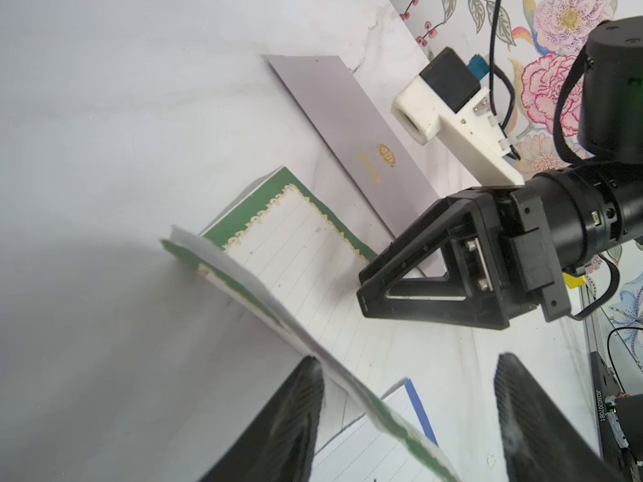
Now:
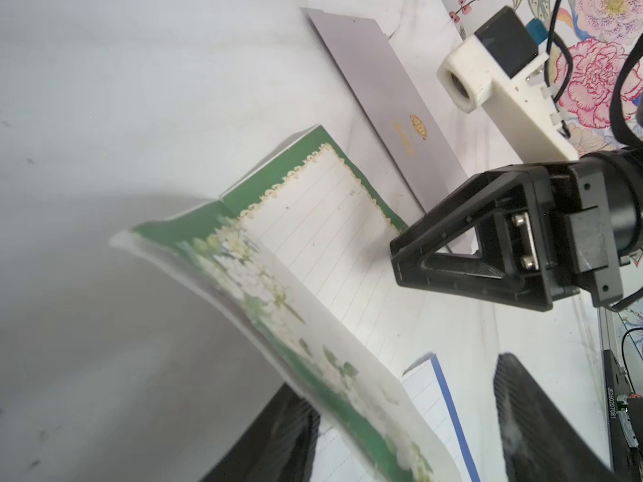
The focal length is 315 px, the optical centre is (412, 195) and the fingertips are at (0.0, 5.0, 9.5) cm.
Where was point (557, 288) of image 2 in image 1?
[513, 306]
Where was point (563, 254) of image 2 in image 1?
[514, 274]
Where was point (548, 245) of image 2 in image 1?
[499, 266]
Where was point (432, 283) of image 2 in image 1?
[396, 312]
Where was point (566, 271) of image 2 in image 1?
[518, 290]
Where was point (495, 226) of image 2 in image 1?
[453, 251]
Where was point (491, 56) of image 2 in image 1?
[436, 94]
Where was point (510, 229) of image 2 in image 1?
[465, 254]
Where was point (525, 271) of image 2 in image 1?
[481, 293]
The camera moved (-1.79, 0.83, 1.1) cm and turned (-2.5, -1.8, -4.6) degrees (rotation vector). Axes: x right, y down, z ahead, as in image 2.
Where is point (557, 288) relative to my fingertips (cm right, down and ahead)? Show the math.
Same point in image 1: (513, 306)
Lens distortion: small
Without the rotation = (513, 306) rotated by (2.5, 1.8, 4.6) degrees = (514, 300)
Parallax in x = 514 - 557 = -43 px
Pixels from centre = 514 - 412 = 102 px
Depth = (focal length * move right - pixels from centre * move ahead) / parallax = (315 * (-1.79) - 102 * 1.1) / (-43) = (-563.85 - 112.2) / (-43) = -676.05 / (-43) = 15.7 cm
Right of the camera: about 7.3 cm
Down from the camera: about 4.3 cm
Offset = (right, down, depth) - fingertips = (7.3, 4.3, 15.7) - (0.0, 5.0, 9.5) = (7.3, -0.7, 6.2) cm
Between the fingers? no
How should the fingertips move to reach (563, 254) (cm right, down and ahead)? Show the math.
Same point in image 1: (514, 274)
Lens distortion: small
Without the rotation = (514, 274) rotated by (2.5, 1.8, 4.6) degrees = (518, 269)
Parallax in x = 518 - 563 = -45 px
Pixels from centre = 518 - 412 = 106 px
Depth = (focal length * move right - pixels from centre * move ahead) / parallax = (315 * (-1.79) - 106 * 1.1) / (-45) = (-563.85 - 116.6) / (-45) = -680.45 / (-45) = 15.1 cm
Right of the camera: about 7.3 cm
Down from the camera: about 2.6 cm
Offset = (right, down, depth) - fingertips = (7.3, 2.6, 15.1) - (0.0, 5.0, 9.5) = (7.3, -2.4, 5.6) cm
Between the fingers? no
